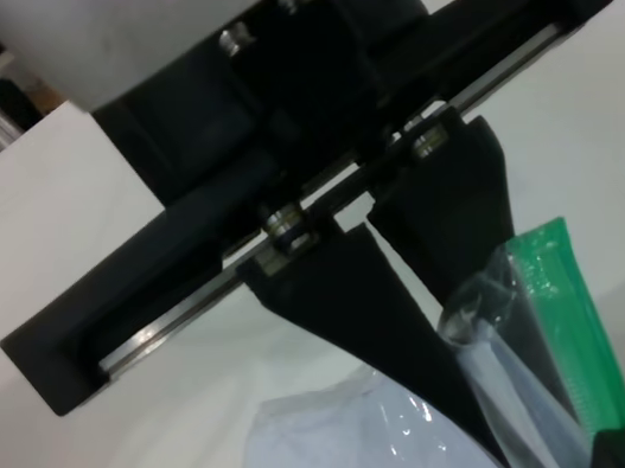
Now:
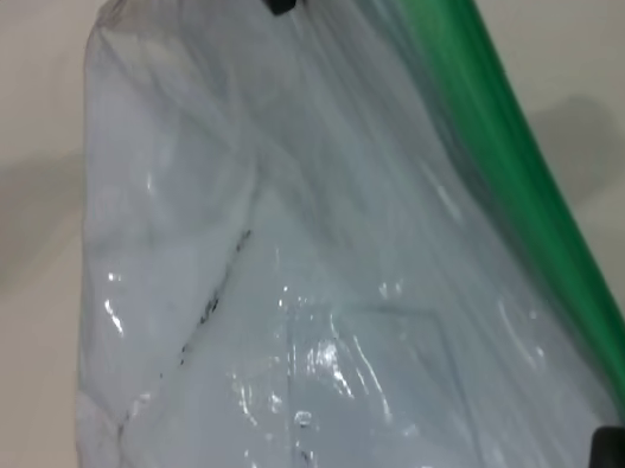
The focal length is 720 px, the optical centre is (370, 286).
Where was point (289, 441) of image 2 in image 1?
out of view
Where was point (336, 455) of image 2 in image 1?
out of view
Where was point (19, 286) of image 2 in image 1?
out of view
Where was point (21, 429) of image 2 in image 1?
out of view
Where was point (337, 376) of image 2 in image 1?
out of view
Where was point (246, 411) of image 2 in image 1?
out of view
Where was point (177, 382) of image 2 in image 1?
out of view
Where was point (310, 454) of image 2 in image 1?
out of view
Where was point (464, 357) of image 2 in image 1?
out of view
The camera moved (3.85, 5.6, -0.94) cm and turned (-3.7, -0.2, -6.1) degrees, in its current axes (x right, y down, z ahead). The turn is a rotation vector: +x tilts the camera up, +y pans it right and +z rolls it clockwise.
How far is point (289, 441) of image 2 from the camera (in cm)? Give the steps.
In image 1: out of view, so can't triangulate
Depth ≈ 24.3 cm
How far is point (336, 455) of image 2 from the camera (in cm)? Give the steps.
In image 1: out of view, so can't triangulate
Depth ≈ 23.3 cm
